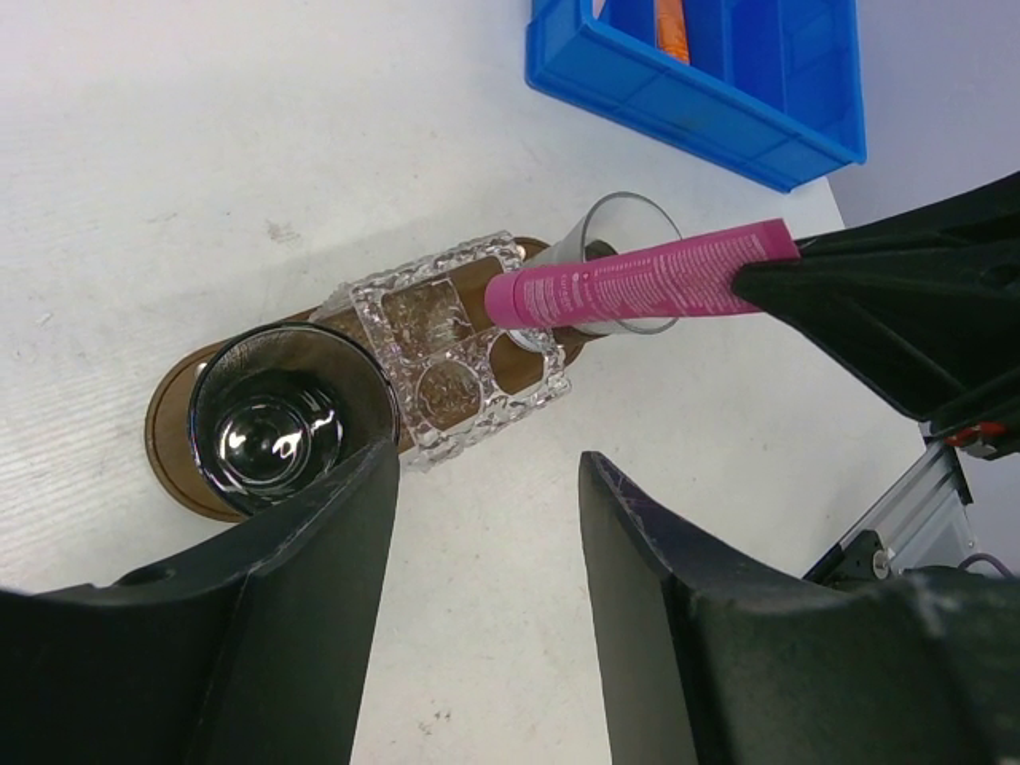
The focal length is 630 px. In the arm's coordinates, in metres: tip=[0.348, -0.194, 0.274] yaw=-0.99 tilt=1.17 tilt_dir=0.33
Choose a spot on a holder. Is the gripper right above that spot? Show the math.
Holder: pixel (456, 343)
Going straight down, the gripper lands at: (275, 495)
Offset right in the image ~ 0.062 m
Offset up in the image ~ 0.076 m
Image right, in the arm's axes = (cos(yaw), sin(yaw)) = (cos(-0.99), sin(-0.99)) = (0.549, -0.836)
Image up, in the arm's axes = (-sin(yaw), cos(yaw)) = (0.836, 0.549)
Move = offset right * image right + offset up * image up = 0.062 * (0.549, -0.836) + 0.076 * (0.836, 0.549) = (0.098, -0.010) m
New position = tip + move = (0.348, -0.194) + (0.098, -0.010) = (0.446, -0.204) m
Length of the move = sqrt(0.098**2 + (-0.010)**2) = 0.099 m
Lined up (within 0.02 m)? 0.099 >= 0.02, so no
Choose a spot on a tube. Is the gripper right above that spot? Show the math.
Tube: pixel (638, 274)
Going straight down, the gripper lands at: (275, 495)
Offset right in the image ~ 0.087 m
Offset up in the image ~ 0.081 m
Image right, in the arm's axes = (cos(yaw), sin(yaw)) = (cos(-0.99), sin(-0.99)) = (0.549, -0.836)
Image up, in the arm's axes = (-sin(yaw), cos(yaw)) = (0.836, 0.549)
Move = offset right * image right + offset up * image up = 0.087 * (0.549, -0.836) + 0.081 * (0.836, 0.549) = (0.115, -0.028) m
New position = tip + move = (0.348, -0.194) + (0.115, -0.028) = (0.463, -0.222) m
Length of the move = sqrt(0.115**2 + (-0.028)**2) = 0.118 m
Lined up (within 0.02 m)? 0.118 >= 0.02, so no
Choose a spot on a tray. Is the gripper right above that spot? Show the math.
Tray: pixel (168, 424)
Going straight down, the gripper lands at: (275, 495)
Offset right in the image ~ -0.062 m
Offset up in the image ~ 0.033 m
Image right, in the arm's axes = (cos(yaw), sin(yaw)) = (cos(-0.99), sin(-0.99)) = (0.549, -0.836)
Image up, in the arm's axes = (-sin(yaw), cos(yaw)) = (0.836, 0.549)
Move = offset right * image right + offset up * image up = -0.062 * (0.549, -0.836) + 0.033 * (0.836, 0.549) = (-0.006, 0.070) m
New position = tip + move = (0.348, -0.194) + (-0.006, 0.070) = (0.342, -0.124) m
Length of the move = sqrt((-0.006)**2 + 0.070**2) = 0.070 m
Lined up (within 0.02 m)? 0.070 >= 0.02, so no
